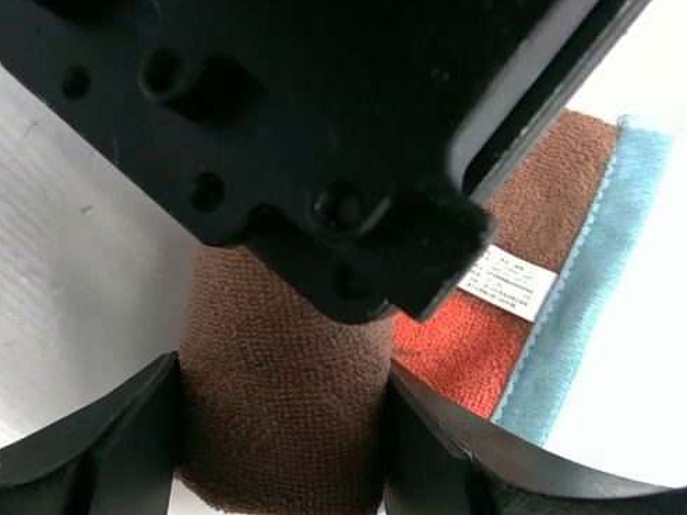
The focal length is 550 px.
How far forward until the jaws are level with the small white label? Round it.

2 cm

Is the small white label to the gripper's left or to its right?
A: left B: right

B: right

